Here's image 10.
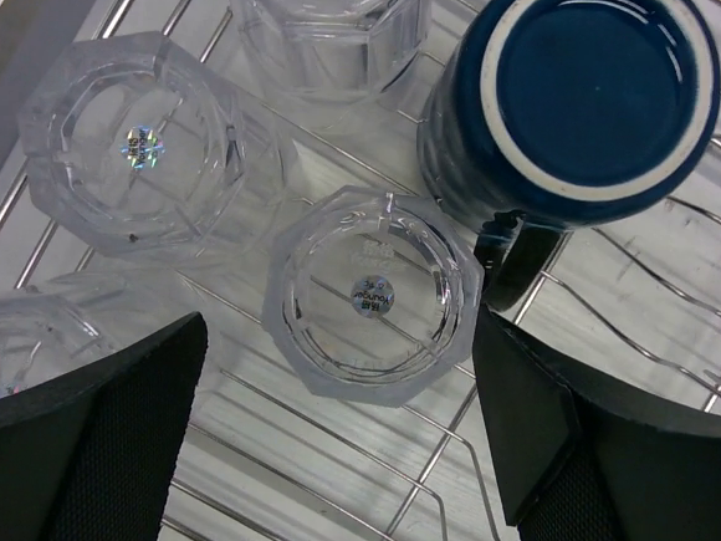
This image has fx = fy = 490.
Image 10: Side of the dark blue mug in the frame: right.
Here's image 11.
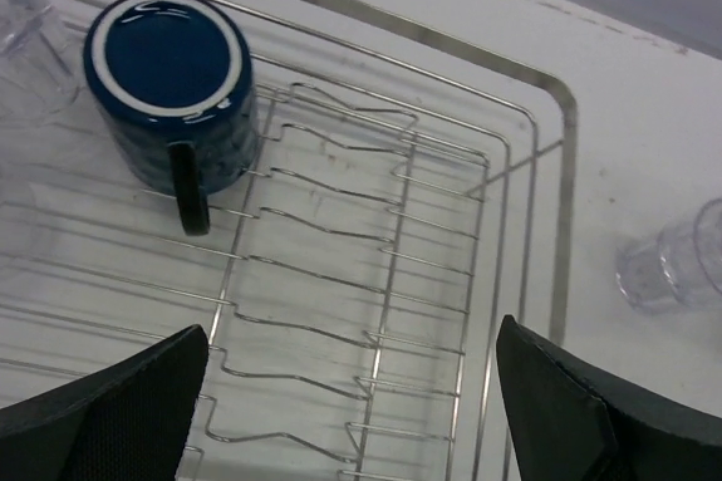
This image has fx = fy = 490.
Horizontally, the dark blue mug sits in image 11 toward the left.
